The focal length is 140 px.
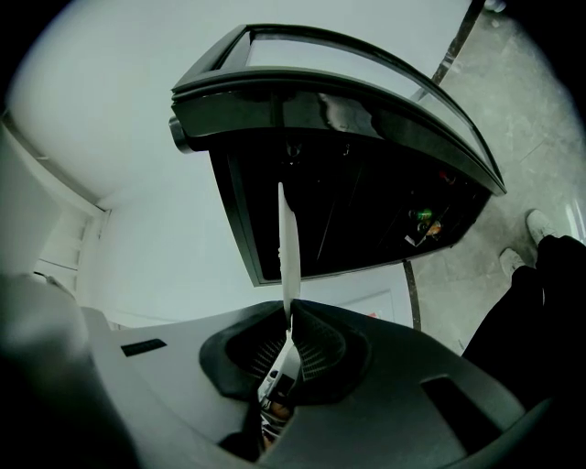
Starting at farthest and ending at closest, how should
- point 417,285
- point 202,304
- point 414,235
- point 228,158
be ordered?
point 417,285, point 202,304, point 414,235, point 228,158

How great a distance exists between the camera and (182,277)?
0.680 meters

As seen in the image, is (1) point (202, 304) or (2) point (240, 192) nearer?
(2) point (240, 192)

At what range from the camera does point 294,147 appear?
6.82 inches

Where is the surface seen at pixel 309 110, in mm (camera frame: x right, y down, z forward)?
(12, -94, 84)

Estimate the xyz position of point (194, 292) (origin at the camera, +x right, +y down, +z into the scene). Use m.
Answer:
(-0.570, 0.343, 0.663)

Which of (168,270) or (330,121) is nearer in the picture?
(330,121)

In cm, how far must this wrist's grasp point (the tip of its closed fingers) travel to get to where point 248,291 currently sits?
69.8

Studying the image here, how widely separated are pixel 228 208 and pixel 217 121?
12.0cm

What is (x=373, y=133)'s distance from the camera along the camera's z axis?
10.5 cm

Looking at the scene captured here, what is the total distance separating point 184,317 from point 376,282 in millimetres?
1202

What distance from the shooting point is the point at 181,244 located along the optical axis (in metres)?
0.737

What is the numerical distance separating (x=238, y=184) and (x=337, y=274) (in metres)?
0.343

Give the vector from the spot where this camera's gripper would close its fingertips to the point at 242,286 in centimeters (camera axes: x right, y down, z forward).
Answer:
(-27.5, 23.9, 60.4)

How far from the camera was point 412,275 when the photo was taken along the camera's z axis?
32.89 inches

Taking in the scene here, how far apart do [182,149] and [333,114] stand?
134 mm

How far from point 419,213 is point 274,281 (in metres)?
0.657

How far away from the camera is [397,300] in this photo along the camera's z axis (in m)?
0.765

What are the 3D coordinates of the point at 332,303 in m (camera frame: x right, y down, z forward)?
(0.227, 0.405, 0.729)

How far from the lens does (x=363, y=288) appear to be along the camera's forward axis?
2.537 ft

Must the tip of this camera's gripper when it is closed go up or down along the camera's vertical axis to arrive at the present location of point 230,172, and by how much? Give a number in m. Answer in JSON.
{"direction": "up", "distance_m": 0.126}

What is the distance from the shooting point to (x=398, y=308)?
0.749m

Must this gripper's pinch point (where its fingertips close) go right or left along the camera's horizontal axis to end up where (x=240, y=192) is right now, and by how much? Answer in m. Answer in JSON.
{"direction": "left", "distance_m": 0.063}

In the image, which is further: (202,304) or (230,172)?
(202,304)

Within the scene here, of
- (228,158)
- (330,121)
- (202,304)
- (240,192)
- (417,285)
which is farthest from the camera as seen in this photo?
(417,285)

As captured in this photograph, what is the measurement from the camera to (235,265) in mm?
741

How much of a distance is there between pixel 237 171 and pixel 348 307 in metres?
0.865
